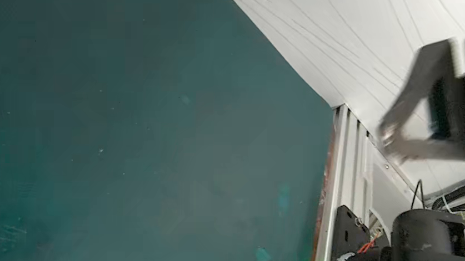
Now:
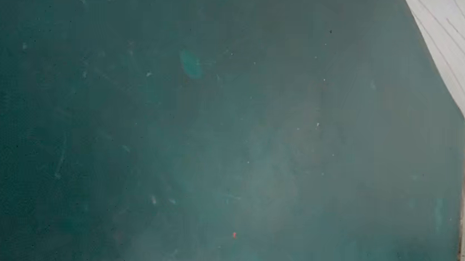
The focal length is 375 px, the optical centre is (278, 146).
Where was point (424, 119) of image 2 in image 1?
[268, 117]
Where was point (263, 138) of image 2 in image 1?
[21, 177]
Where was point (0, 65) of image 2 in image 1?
out of view
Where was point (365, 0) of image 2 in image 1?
[179, 23]
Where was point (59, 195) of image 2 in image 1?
out of view
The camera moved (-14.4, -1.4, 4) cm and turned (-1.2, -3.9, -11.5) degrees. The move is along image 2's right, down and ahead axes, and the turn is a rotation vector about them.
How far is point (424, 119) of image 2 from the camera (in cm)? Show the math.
Match in image 1: (268, 117)
Lens distortion: small
With the camera's turn undone = (268, 117) rotated by (1.2, 3.9, 11.5) degrees = (300, 110)
Parallax in x = 300 - 424 = -124 px
Pixels from centre = 300 - 278 = 22 px
Depth = (focal length × move right - pixels from centre × move ahead) / parallax = (375 × (-14.4) - 22 × 4) / (-124) = (-5400 - 88) / (-124) = -5488 / (-124) = 44.3 cm
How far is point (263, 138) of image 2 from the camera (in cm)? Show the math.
Match in image 1: (21, 177)
Lens distortion: small
With the camera's turn undone = (21, 177) rotated by (1.2, 3.9, 11.5) degrees = (57, 121)
Parallax in x = 57 - 263 = -206 px
Pixels from centre = 57 - 278 = -221 px
Depth = (focal length × move right - pixels from centre × move ahead) / parallax = (375 × (-14.4) - (-221) × 4) / (-206) = (-5400 - (-884)) / (-206) = -4516 / (-206) = 21.9 cm
